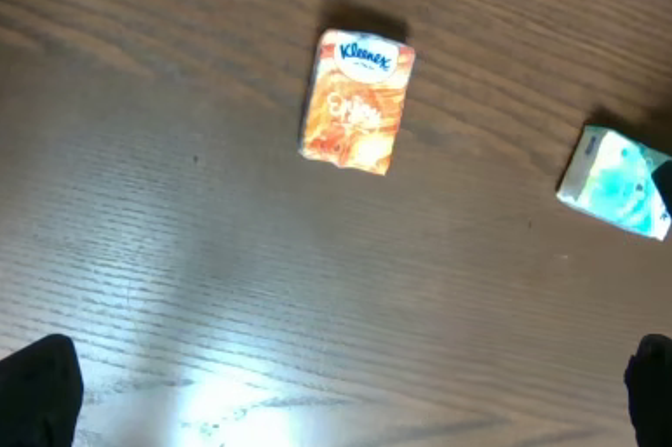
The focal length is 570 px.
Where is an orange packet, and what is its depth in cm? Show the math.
Position in the image: (366, 63)
Opposite edges: (340, 166), (370, 34)
Size in pixels = √((370 - 340)² + (166 - 34)²) = 135 px
Physical size ≈ 7.5 cm
Depth = focal length × physical size / size in pixels = 570 × 7.5 / 135 = 31.7 cm
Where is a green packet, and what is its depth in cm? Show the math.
Position in the image: (606, 188)
Opposite edges: (608, 221), (641, 145)
Size in pixels = √((641 - 608)² + (221 - 145)²) = 83 px
Physical size ≈ 5.2 cm
Depth = focal length × physical size / size in pixels = 570 × 5.2 / 83 = 35.7 cm
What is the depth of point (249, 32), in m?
0.326
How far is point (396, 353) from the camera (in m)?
0.381
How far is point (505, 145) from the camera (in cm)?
37.0
